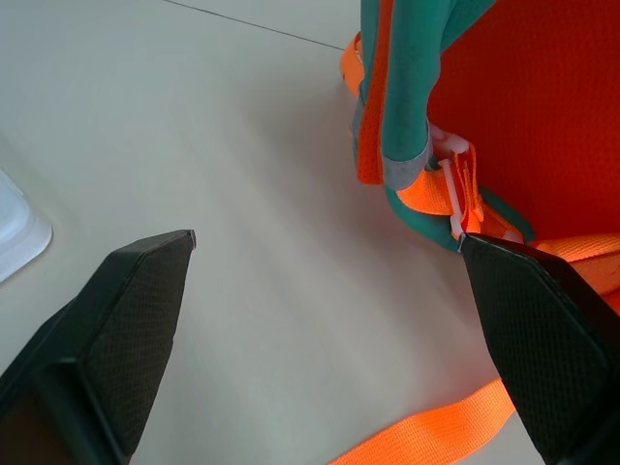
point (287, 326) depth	7 inches
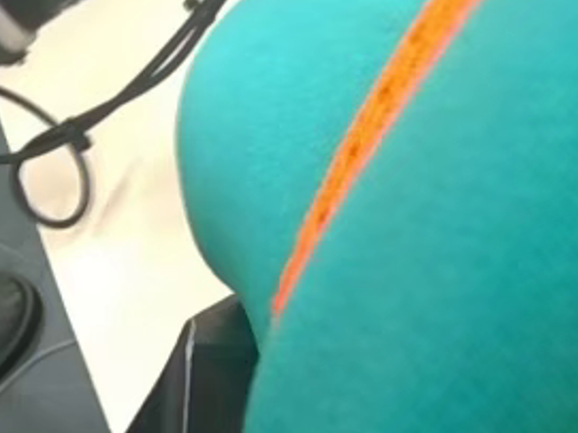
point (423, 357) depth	2 inches
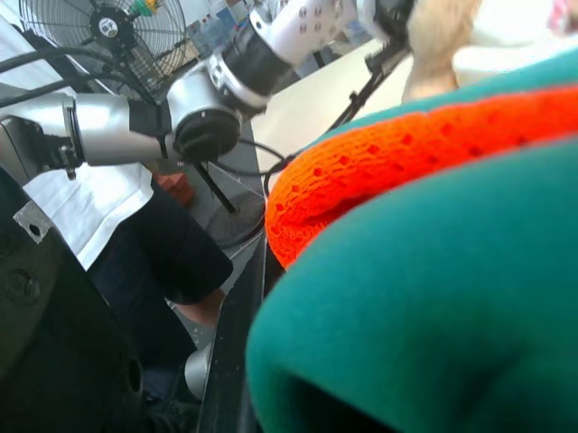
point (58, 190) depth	20 inches
